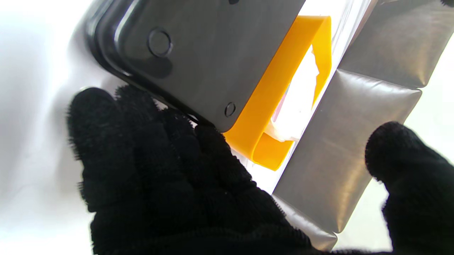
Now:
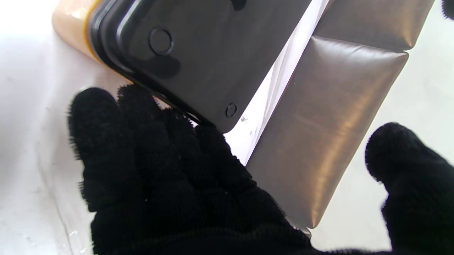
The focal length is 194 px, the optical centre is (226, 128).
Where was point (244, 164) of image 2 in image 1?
[279, 178]
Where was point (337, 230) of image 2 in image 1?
[359, 236]
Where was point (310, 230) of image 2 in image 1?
[337, 234]
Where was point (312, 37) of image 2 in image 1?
[337, 70]
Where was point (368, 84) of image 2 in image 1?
[386, 116]
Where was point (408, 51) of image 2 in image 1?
[421, 89]
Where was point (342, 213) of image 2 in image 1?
[363, 222]
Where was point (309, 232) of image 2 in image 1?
[335, 236]
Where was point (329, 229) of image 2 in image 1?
[352, 235]
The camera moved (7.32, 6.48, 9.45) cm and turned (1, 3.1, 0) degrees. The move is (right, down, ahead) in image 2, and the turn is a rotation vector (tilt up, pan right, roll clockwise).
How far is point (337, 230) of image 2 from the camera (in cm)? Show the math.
Same point in image 1: (359, 236)
Lens distortion: small
With the camera's turn undone = (359, 236) rotated by (-1, -3.1, 0) degrees = (345, 237)
Disparity in x = 345 - 337 = 8 px, too small to triangulate
Depth by eye ≈ 33.2 cm
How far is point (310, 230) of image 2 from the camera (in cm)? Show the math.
Same point in image 1: (337, 234)
Lens distortion: small
With the camera's turn undone = (337, 234) rotated by (-1, -3.1, 0) degrees = (324, 235)
Disparity in x = 324 - 310 = 14 px
Pixels from centre = 324 - 226 = 98 px
Depth = (focal length · move right - pixels from centre · move ahead) / disparity = (194 · 7.32 - 98 · 9.45) / 14 = (1420.08 - 926.1) / 14 = 493.98 / 14 = 35.3 cm
